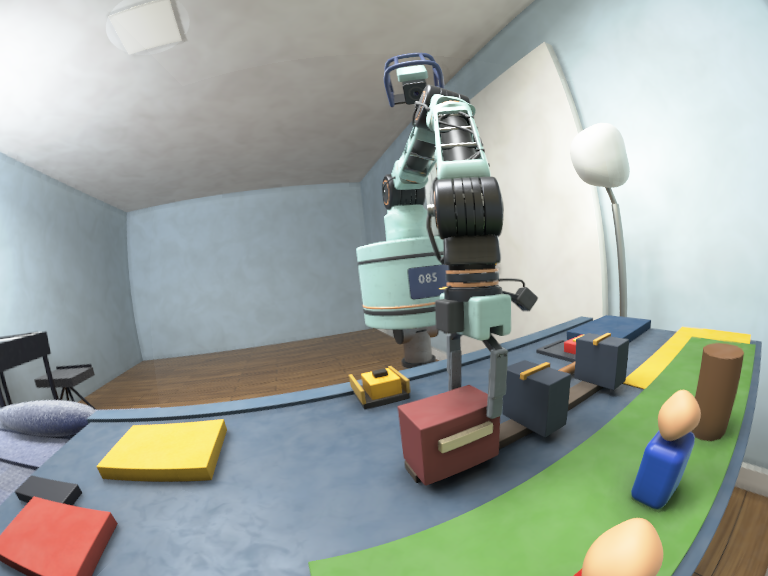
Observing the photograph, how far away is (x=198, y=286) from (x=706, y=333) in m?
5.613

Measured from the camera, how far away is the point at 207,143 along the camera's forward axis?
2614 millimetres

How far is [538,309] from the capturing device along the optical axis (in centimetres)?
167.4

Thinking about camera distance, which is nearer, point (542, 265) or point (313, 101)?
point (542, 265)

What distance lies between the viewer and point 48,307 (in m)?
1.769

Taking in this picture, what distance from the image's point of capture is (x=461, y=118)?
428 mm

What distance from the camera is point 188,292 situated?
14.127 feet

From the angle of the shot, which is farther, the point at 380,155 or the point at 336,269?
the point at 336,269

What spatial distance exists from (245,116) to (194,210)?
9.104ft

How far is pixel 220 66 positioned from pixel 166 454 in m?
2.360

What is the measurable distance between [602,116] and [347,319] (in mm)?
4744

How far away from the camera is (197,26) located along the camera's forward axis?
104.5 centimetres

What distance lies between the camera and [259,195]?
15.275 feet

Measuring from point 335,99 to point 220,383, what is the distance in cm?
321.2

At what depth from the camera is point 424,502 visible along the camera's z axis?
0.933 ft

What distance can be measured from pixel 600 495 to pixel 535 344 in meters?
0.633

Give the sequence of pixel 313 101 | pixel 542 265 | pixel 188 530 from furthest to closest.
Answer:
pixel 313 101, pixel 542 265, pixel 188 530

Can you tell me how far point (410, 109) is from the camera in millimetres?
2711

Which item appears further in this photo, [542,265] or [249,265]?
[249,265]

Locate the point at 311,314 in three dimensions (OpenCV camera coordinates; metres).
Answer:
(-1.246, 0.455, 5.012)

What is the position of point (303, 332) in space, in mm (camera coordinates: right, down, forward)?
(-1386, 766, 4973)

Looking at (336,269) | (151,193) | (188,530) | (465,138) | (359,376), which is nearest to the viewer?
(188,530)

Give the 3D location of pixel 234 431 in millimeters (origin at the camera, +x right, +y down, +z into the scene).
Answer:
(-289, 277, 480)
